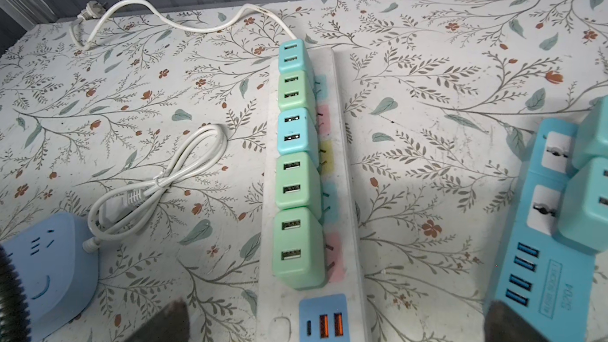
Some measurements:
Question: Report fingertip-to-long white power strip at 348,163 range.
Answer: 7.3 inches.

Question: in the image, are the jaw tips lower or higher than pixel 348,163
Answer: Lower.

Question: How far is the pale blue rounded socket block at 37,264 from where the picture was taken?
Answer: 10.7 inches.

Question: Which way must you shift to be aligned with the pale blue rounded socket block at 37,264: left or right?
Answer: Left.

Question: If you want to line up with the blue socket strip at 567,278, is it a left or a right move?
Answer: Right.

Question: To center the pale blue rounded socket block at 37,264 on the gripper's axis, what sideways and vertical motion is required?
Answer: Left 10.7 inches, down 5.0 inches.

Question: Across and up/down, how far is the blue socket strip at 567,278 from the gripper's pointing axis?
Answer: Right 5.8 inches, down 2.6 inches.

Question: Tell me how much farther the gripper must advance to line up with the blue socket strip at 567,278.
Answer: 2.7 inches.

